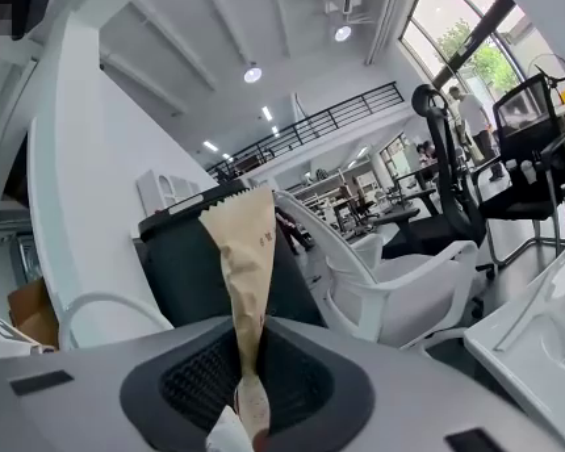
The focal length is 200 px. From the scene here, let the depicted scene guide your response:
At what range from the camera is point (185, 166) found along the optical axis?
120.41 inches

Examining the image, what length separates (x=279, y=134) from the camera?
5692 millimetres

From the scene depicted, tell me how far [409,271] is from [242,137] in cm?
622.1

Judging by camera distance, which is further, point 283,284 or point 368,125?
point 368,125

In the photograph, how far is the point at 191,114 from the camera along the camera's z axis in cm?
509.7

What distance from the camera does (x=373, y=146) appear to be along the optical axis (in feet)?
18.97

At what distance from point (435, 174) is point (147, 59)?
633.8cm

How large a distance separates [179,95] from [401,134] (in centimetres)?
657.3

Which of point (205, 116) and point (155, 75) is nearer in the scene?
point (155, 75)

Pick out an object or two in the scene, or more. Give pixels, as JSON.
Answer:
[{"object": "packet", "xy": [243, 259]}]

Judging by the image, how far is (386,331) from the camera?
47.6cm

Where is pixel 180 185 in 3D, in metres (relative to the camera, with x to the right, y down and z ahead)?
(-1.240, -0.496, 2.206)

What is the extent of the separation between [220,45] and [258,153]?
122.13 inches

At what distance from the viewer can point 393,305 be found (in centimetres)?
47.6

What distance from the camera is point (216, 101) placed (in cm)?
498.7

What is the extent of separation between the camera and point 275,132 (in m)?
5.88

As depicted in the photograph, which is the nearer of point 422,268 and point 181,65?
point 422,268

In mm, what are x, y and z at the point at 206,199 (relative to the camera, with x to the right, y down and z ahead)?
(-241, -87, 602)
